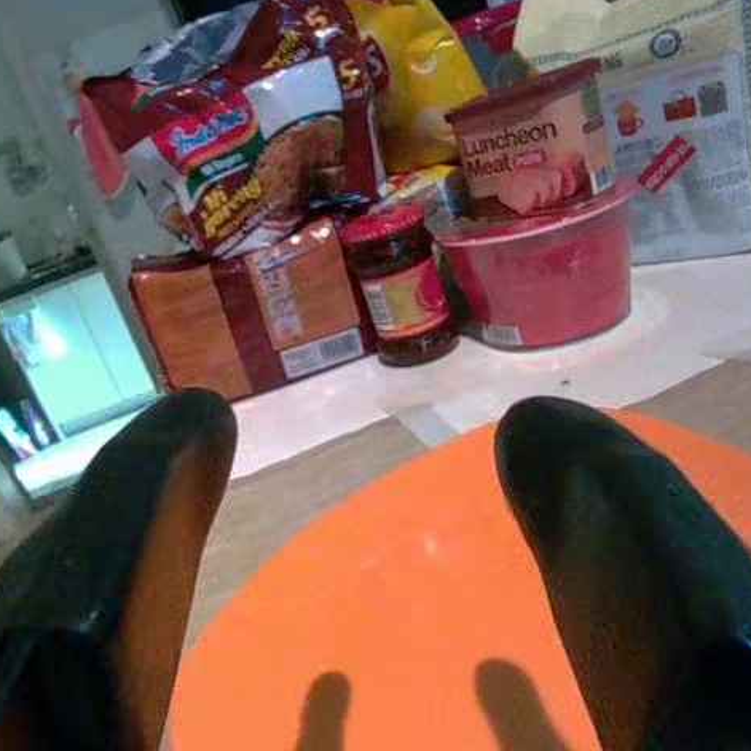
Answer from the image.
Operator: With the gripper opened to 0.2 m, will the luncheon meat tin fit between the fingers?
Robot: yep
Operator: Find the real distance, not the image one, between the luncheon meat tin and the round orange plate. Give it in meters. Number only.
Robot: 0.295
